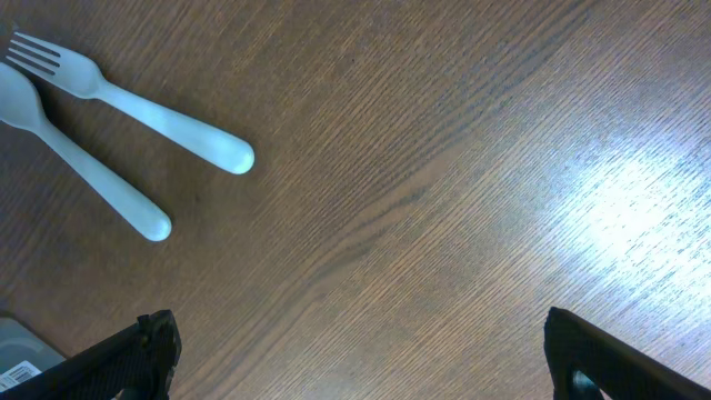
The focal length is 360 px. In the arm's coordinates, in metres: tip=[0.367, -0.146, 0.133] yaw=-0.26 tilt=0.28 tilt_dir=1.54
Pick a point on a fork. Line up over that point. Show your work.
Fork: at (74, 76)
Going straight down, the gripper lands at: (368, 219)
Error right in the picture ≈ -0.184 m
Error up in the picture ≈ 0.090 m
Picture right, in the arm's axes = (cos(yaw), sin(yaw)) = (cos(-0.26), sin(-0.26)) = (0.966, -0.257)
Picture up, in the arm's axes = (-sin(yaw), cos(yaw)) = (0.257, 0.966)
Move = error right × picture right + error up × picture up = -0.184 × (0.966, -0.257) + 0.090 × (0.257, 0.966) = (-0.155, 0.134) m
New position = tip + move = (0.367, -0.146) + (-0.155, 0.134) = (0.212, -0.012) m
Distance to move = √((-0.155)² + 0.134²) = 0.205 m
Already lined up (within 0.02 m)? 0.205 ≥ 0.02, so no
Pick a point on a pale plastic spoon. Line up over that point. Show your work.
Pale plastic spoon: at (20, 105)
Going straight down, the gripper lands at: (368, 219)
Error right in the picture ≈ -0.222 m
Error up in the picture ≈ 0.072 m
Picture right, in the arm's axes = (cos(yaw), sin(yaw)) = (cos(-0.26), sin(-0.26)) = (0.966, -0.257)
Picture up, in the arm's axes = (-sin(yaw), cos(yaw)) = (0.257, 0.966)
Move = error right × picture right + error up × picture up = -0.222 × (0.966, -0.257) + 0.072 × (0.257, 0.966) = (-0.196, 0.127) m
New position = tip + move = (0.367, -0.146) + (-0.196, 0.127) = (0.171, -0.019) m
Distance to move = √((-0.196)² + 0.127²) = 0.234 m
Already lined up (within 0.02 m)? 0.234 ≥ 0.02, so no
